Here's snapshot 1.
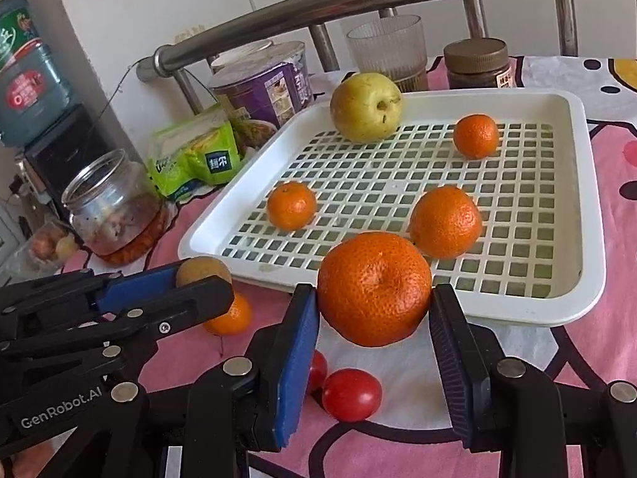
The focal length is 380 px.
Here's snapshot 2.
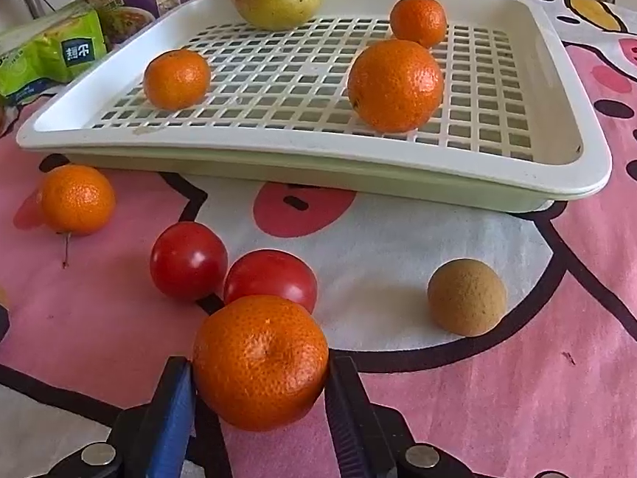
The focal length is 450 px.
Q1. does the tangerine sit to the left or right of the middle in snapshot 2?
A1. Left.

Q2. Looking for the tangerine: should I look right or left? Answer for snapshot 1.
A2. Right.

